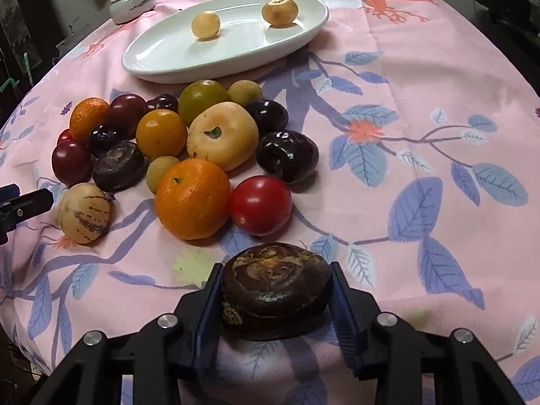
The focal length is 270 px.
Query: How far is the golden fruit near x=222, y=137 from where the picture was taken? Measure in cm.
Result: 15.5 centimetres.
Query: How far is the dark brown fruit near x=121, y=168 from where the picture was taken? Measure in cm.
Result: 16.3 centimetres.
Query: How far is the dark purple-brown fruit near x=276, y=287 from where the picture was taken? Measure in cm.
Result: 9.3 centimetres.
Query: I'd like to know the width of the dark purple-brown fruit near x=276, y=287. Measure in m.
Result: 0.041 metres.
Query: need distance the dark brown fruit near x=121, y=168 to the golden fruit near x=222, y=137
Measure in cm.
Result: 7.8 centimetres.
